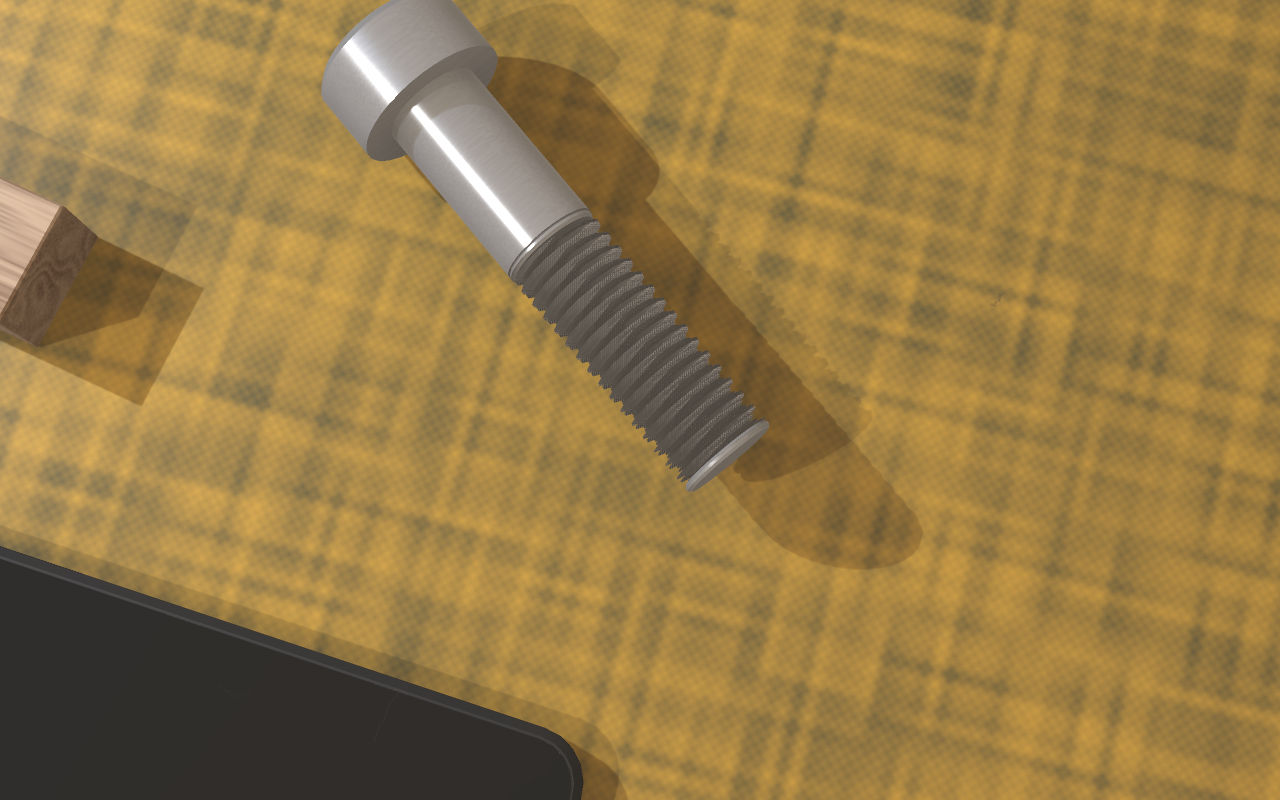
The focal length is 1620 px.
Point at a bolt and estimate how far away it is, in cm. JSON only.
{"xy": [533, 224], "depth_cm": 29.2}
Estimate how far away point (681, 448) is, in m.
0.29
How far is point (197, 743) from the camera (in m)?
0.29
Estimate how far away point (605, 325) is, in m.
0.29
